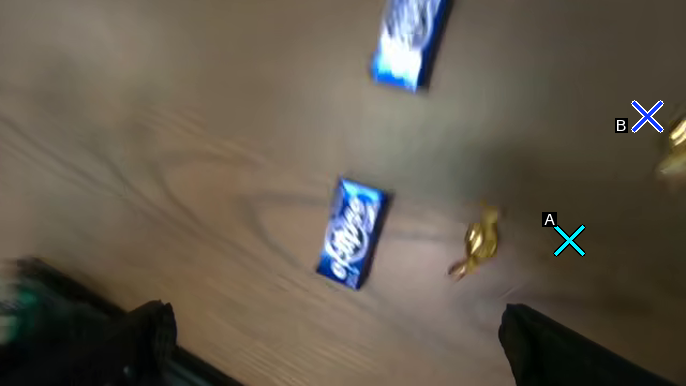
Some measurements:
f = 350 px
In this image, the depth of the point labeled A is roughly 0.224 metres.
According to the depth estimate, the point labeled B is 0.202 metres from the camera.
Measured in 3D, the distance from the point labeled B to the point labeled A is 0.084 metres.
